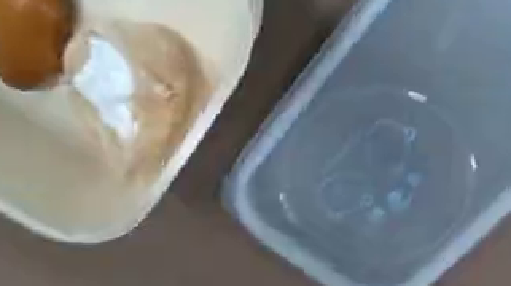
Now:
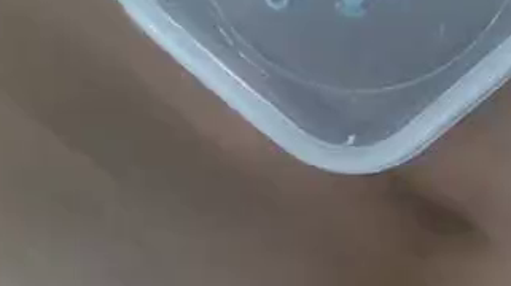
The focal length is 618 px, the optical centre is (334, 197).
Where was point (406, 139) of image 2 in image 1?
[414, 283]
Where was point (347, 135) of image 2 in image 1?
[378, 283]
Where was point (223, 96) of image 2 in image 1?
[304, 267]
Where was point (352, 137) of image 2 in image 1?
[381, 284]
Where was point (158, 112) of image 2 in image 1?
[263, 277]
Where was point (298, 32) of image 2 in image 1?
[347, 231]
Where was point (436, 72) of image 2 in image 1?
[428, 246]
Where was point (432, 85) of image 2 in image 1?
[426, 253]
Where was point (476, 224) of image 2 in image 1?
out of view
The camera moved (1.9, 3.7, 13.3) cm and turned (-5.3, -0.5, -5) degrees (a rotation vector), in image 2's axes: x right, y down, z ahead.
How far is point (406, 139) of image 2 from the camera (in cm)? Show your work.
Match in image 1: (414, 283)
Lens distortion: small
Corrected for the turn = (414, 283) rotated by (5.3, 0.5, 5) degrees = (413, 232)
Disparity in y = 232 - 139 = 93 px
Pixels from centre = 232 - 197 = 35 px
Depth = (focal length · move down - pixels from centre · move ahead) / disparity = (618 · 3.7 - 35 · 13.3) / 93 = (2286.6 - 465.5) / 93 = 1821.1 / 93 = 19.6 cm
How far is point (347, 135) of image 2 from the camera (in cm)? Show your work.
Match in image 1: (378, 283)
Lens distortion: small
Corrected for the turn = (378, 283) rotated by (5.3, 0.5, 5) degrees = (378, 229)
Disparity in y = 229 - 135 = 94 px
Pixels from centre = 229 - 197 = 32 px
Depth = (focal length · move down - pixels from centre · move ahead) / disparity = (618 · 3.7 - 32 · 13.3) / 94 = (2286.6 - 425.6) / 94 = 1861 / 94 = 19.8 cm
